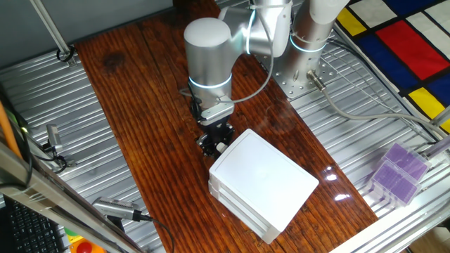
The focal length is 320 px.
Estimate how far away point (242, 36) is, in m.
0.713
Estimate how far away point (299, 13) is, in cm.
100.0
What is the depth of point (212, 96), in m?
0.746
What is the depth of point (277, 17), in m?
0.701
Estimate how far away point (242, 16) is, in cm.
71.1
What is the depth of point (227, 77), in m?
0.727
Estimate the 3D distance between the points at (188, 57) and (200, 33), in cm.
8.2
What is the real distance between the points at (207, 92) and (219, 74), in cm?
5.9
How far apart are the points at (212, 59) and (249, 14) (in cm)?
15.0
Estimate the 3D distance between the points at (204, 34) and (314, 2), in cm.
42.7
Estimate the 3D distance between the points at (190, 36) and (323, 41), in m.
0.581
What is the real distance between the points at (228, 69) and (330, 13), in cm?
41.6
